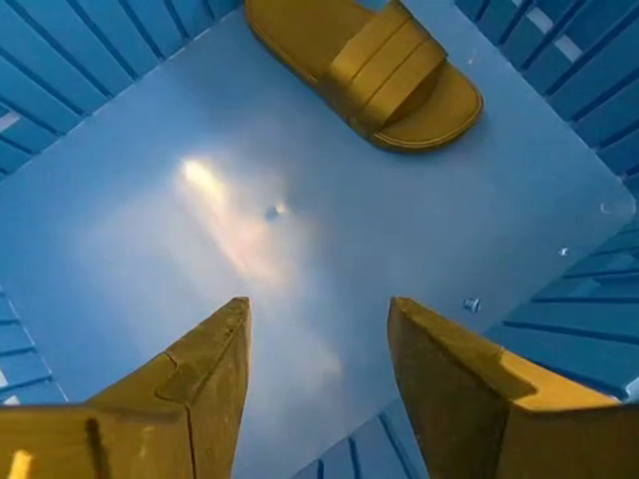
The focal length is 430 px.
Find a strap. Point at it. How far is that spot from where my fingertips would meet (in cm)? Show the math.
Where the fingertips would meet: pixel (322, 314), depth: about 10.9 cm
Strap: pixel (386, 61), depth: about 33.0 cm
Forward = object depth - fingertip depth = 33.0 - 10.9 = 22.1 cm
Right of the fingertips: about 7.1 cm
Down from the fingertips: about -15.6 cm
Total distance = sqrt(forward^2 + right^2 + down^2) = sqrt(22.1^2 + 7.1^2 + (-15.6)^2) = 28.0 cm
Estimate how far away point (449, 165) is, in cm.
36.2
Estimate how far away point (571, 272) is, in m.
0.325
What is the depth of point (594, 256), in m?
0.326
